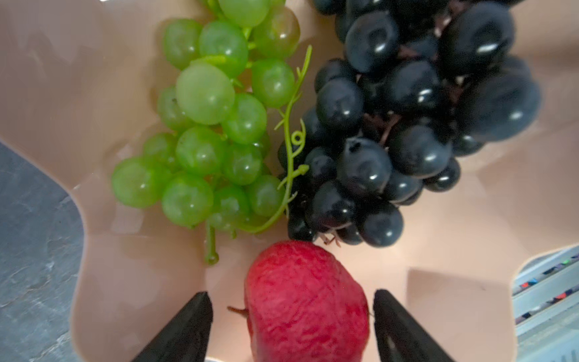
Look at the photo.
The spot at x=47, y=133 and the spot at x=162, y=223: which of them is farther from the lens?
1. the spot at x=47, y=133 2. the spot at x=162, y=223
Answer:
2
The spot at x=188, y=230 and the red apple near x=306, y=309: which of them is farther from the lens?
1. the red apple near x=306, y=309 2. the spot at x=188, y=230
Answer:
2
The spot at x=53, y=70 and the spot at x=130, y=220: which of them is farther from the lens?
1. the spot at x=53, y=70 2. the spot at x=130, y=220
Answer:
2
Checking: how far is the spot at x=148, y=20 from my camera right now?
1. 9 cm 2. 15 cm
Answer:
1
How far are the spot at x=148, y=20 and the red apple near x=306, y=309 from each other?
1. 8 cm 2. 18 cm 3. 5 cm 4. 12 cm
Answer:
4
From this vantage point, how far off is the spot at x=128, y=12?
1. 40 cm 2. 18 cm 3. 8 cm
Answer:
3
